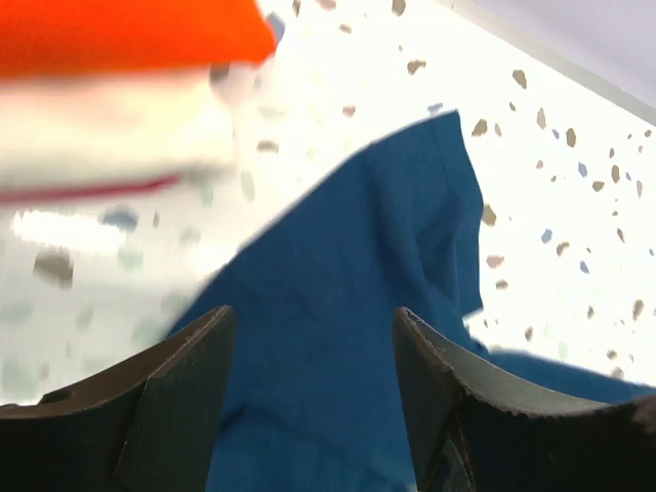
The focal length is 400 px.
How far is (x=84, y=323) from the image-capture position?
8.19 inches

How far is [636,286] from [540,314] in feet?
0.462

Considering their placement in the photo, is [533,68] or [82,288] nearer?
[82,288]

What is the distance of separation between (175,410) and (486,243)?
0.928 feet

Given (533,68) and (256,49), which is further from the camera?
(533,68)

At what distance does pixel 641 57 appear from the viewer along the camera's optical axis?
0.377 m

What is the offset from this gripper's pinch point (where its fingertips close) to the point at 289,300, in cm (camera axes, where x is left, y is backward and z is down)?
(2.0, -10.0, 0.8)

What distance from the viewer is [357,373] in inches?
10.55

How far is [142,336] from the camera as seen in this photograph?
219 mm

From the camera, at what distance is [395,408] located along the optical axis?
0.280m

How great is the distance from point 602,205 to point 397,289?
25.2 cm

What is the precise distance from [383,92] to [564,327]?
0.852ft

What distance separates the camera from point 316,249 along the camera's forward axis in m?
0.257

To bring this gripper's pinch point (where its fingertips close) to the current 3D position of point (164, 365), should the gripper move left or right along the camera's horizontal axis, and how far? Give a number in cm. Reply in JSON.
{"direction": "left", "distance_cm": 3.0}

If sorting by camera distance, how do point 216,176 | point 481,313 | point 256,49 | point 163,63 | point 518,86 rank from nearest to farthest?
point 163,63 → point 256,49 → point 216,176 → point 481,313 → point 518,86

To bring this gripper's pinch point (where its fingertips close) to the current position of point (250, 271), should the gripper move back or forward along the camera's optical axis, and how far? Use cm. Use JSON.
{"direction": "forward", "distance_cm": 9.0}

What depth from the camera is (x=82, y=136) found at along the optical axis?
17.2 centimetres

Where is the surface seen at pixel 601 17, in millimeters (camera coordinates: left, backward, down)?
(-228, -338, -198)

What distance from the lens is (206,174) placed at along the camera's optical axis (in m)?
0.236

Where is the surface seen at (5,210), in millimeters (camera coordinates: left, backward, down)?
(163, -196, -19)

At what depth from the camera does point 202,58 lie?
19.0 centimetres

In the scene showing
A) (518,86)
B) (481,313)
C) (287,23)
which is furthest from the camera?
(518,86)

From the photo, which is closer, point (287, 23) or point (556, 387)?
point (287, 23)

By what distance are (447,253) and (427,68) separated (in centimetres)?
14.3

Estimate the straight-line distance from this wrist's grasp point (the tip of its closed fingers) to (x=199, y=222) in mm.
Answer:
118

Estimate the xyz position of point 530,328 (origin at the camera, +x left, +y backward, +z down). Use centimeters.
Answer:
(-16.7, -33.9, 6.8)

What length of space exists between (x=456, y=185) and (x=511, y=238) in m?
0.075
